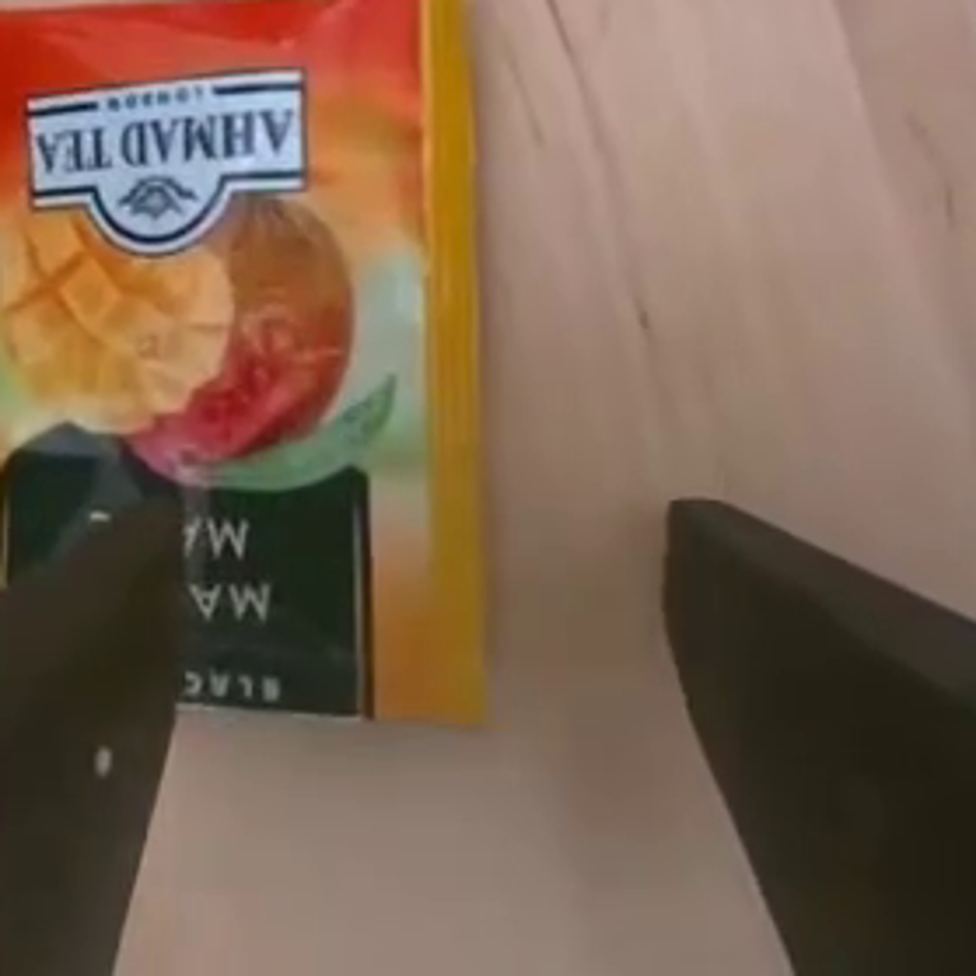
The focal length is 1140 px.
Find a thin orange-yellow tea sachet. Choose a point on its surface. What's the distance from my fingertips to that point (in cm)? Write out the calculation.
Where the fingertips would meet: at (442, 547), depth: about 10.9 cm
Thin orange-yellow tea sachet: at (197, 155), depth: about 11.0 cm
Ahead = object depth - fingertip depth = 11.0 - 10.9 = 0.1 cm
Right of the fingertips: about -2.4 cm
Down from the fingertips: about -3.8 cm
Total distance = sqrt(ahead^2 + right^2 + down^2) = sqrt(0.1^2 + (-2.4)^2 + (-3.8)^2) = 4.5 cm
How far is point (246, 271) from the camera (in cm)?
10.9
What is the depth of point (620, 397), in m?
0.104
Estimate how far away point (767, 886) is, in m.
0.089
